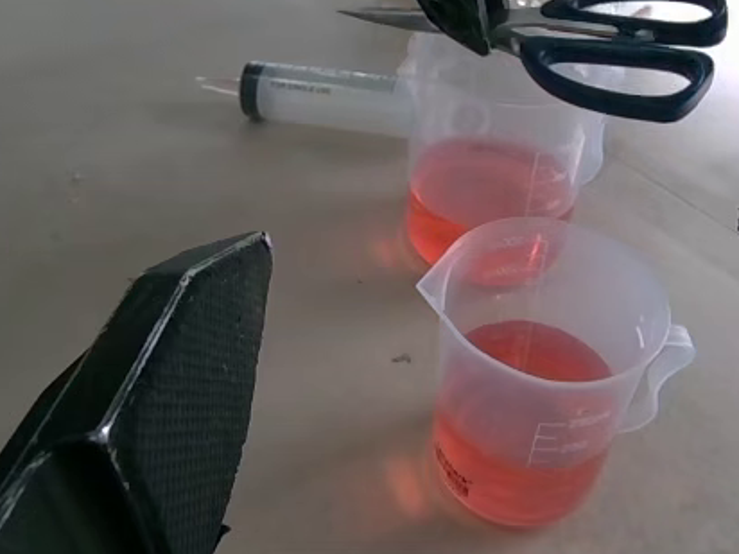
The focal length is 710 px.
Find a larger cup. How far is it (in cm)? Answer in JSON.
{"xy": [556, 357], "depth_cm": 26.8}
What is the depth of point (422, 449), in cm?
28.2
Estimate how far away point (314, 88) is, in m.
0.426
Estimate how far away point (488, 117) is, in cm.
30.8
